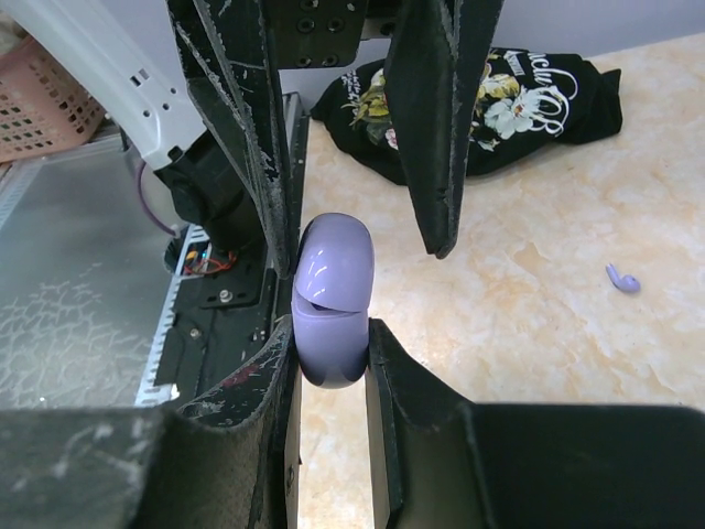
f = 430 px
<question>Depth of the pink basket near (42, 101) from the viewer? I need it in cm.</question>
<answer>69.1 centimeters</answer>
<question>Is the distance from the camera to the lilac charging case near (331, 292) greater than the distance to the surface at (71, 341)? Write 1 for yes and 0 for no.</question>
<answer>0</answer>
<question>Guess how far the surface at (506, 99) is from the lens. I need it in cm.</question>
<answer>50.3 centimeters</answer>
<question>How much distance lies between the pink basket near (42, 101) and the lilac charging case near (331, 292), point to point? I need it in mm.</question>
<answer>812 millimeters</answer>
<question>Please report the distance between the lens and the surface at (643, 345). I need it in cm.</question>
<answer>34.9 centimeters</answer>
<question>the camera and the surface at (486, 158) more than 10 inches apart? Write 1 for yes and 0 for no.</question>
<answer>1</answer>
